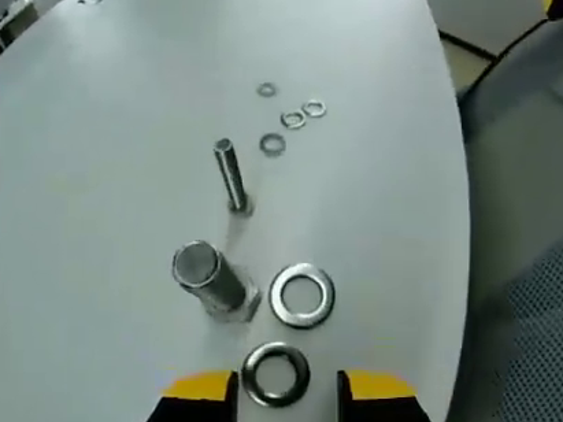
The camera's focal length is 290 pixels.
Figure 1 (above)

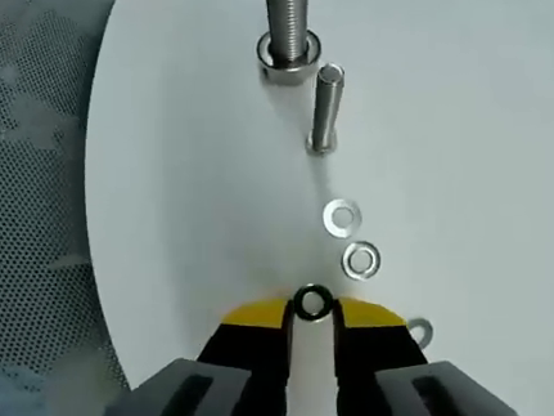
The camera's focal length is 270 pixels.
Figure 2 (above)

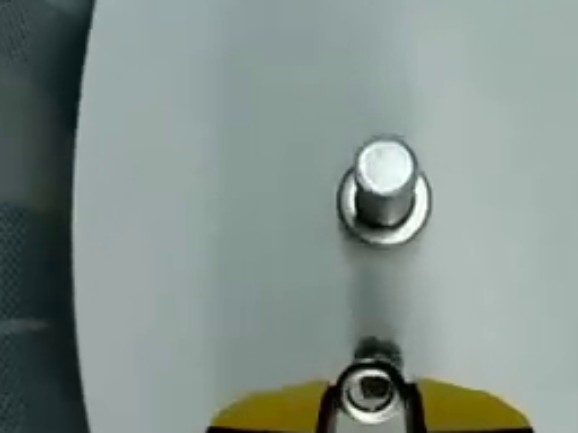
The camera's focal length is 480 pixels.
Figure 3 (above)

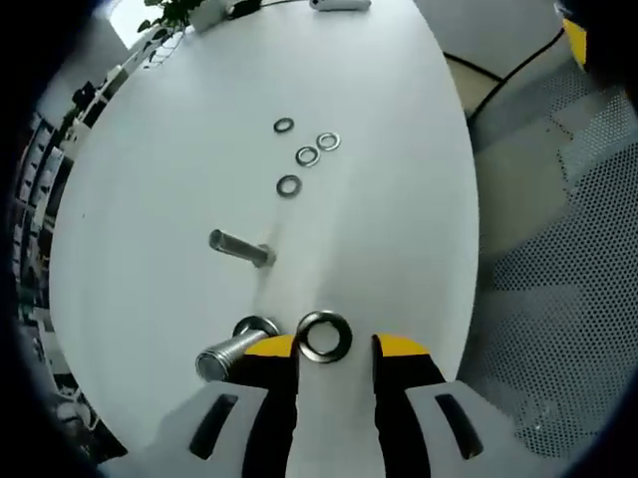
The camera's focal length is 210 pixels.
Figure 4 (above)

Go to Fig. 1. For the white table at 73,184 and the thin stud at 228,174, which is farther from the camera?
the white table
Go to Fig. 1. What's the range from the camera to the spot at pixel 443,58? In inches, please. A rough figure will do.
about 11 inches
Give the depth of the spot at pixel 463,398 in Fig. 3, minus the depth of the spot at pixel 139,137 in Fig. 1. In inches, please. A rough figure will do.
-5 inches
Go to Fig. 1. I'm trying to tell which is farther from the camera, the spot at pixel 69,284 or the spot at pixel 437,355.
the spot at pixel 69,284
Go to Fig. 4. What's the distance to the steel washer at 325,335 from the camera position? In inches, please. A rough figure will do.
about 5 inches
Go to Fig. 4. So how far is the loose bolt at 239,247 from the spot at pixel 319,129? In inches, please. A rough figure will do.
about 5 inches
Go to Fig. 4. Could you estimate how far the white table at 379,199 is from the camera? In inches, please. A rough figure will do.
about 6 inches
